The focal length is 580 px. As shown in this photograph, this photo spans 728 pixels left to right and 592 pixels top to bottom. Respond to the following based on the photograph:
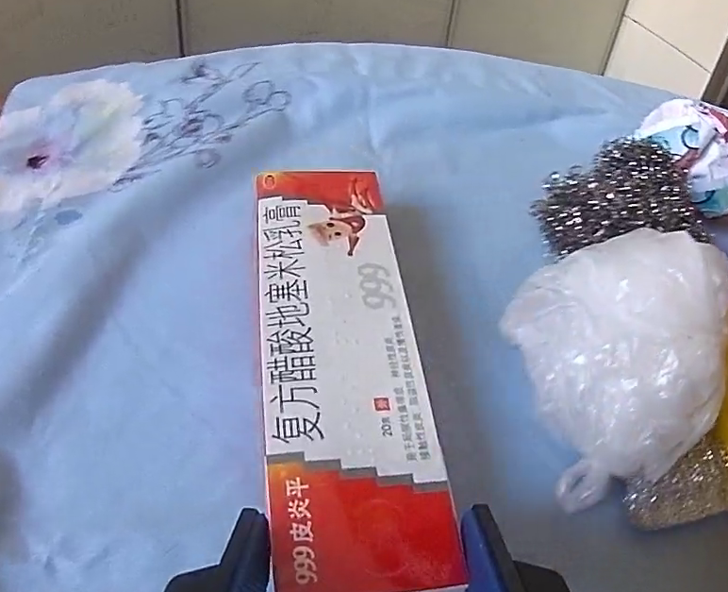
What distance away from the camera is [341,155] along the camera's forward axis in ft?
0.77

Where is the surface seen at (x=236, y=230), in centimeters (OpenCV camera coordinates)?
(-4.5, -2.4, 20.2)

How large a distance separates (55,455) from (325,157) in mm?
153

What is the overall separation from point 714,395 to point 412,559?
80mm

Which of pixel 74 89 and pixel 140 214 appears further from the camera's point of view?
pixel 74 89

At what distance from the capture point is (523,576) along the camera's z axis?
88 mm

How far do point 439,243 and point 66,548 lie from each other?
15.6cm

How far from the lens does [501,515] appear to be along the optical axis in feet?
0.47

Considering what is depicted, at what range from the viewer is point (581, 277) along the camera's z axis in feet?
0.45

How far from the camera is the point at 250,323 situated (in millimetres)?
177

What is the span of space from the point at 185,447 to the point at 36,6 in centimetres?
63.5

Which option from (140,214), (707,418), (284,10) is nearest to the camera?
(707,418)

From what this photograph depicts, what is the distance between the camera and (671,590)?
13.0 cm

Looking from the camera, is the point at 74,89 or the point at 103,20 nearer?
the point at 74,89

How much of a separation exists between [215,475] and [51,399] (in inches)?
2.21

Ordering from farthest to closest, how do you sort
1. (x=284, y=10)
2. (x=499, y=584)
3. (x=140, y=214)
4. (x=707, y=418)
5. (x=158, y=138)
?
(x=284, y=10) > (x=158, y=138) > (x=140, y=214) > (x=707, y=418) > (x=499, y=584)

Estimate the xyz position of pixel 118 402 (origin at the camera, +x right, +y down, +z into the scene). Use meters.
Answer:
(-0.070, 0.029, 0.154)

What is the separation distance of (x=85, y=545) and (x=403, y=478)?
8.3cm

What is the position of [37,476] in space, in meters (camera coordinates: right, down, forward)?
(-0.090, 0.046, 0.135)

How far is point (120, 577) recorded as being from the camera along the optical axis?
121mm

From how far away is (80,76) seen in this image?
25.5 cm

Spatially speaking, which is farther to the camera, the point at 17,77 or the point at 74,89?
the point at 17,77

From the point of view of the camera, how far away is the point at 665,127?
0.738ft
